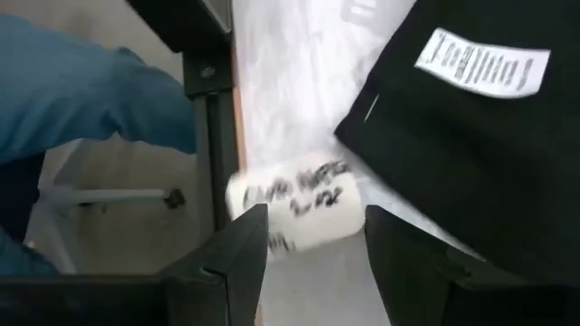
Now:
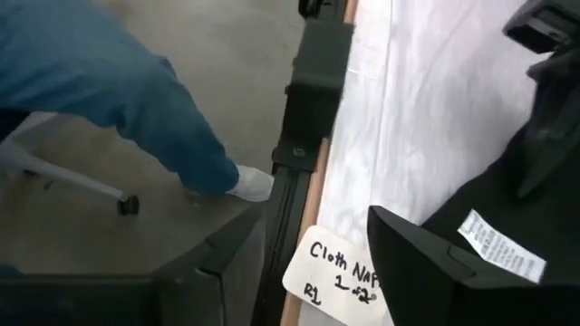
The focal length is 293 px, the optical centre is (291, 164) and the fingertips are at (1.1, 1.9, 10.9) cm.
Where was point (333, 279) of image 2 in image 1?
[289, 211]
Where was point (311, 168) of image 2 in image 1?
[228, 86]
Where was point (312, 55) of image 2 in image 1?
out of view
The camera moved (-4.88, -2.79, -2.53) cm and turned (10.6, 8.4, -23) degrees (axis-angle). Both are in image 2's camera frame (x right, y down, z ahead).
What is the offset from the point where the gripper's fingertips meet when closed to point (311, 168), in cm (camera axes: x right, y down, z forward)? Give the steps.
In image 1: (228, 86)
Lens distortion: small
Without the rotation = (228, 86) rotated by (-10.6, -8.4, 23) degrees = (211, 112)
Disparity in x = 211 − 311 = -100 px
Pixels from centre = 211 − 291 = -80 px
Depth = (focal length × move right − pixels from centre × move ahead) ÷ disparity = (293 × (-4.88) − (-80) × (-2.53)) ÷ (-100) = (-1429.84 − 202.4) ÷ (-100) = -1632.24 ÷ (-100) = 16.3 cm
Right of the camera = (x − centre x) × depth ÷ focal length = (311 − 291) × 16.3 ÷ 293 = 1.1 cm
Down from the camera = (y − centre y) × depth ÷ focal length = (168 − 164) × 16.3 ÷ 293 = 0.2 cm
From the fingertips = (right, down, depth) − fingertips = (1.1, 0.2, 16.3) − (1.1, 1.9, 10.9) = (0.0, -1.7, 5.4) cm
Is that point where the fingertips would close? no
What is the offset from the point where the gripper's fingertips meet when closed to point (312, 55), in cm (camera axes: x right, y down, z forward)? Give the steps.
In image 1: out of view, so can't triangulate
Depth by eye ≈ 13.2 cm
Right of the camera = (x − centre x) × depth ÷ focal length = (312 − 291) × 13.2 ÷ 293 = 0.9 cm
Down from the camera = (y − centre y) × depth ÷ focal length = (55 − 164) × 13.2 ÷ 293 = -4.9 cm
From the fingertips = (right, down, depth) − fingertips = (0.9, -4.9, 13.2) − (1.1, 1.9, 10.9) = (-0.2, -6.8, 2.3) cm
Is that point where the fingertips would close? no
